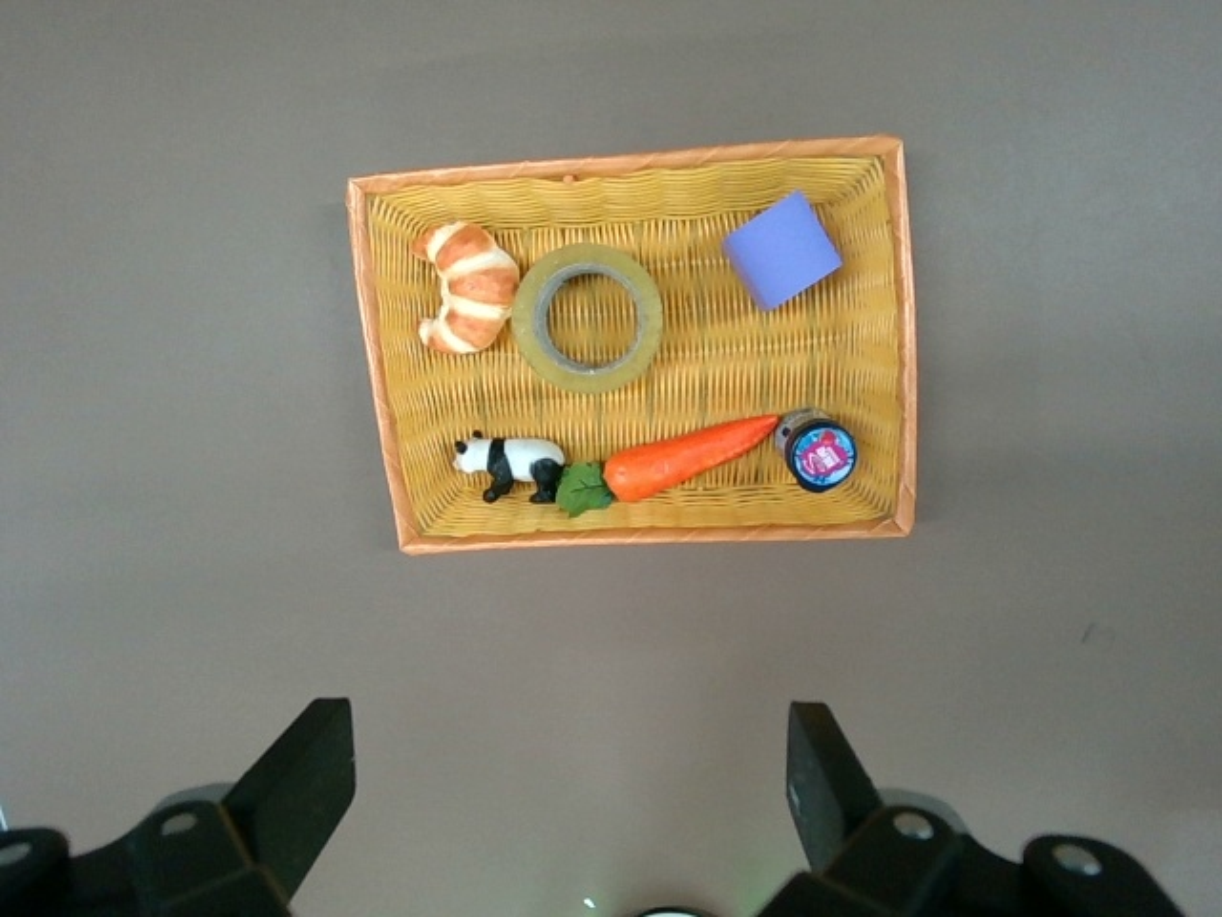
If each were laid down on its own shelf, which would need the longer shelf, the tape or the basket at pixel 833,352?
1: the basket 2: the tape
1
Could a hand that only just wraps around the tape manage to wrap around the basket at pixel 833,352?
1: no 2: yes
1
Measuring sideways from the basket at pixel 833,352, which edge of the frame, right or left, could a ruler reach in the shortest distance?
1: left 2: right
2
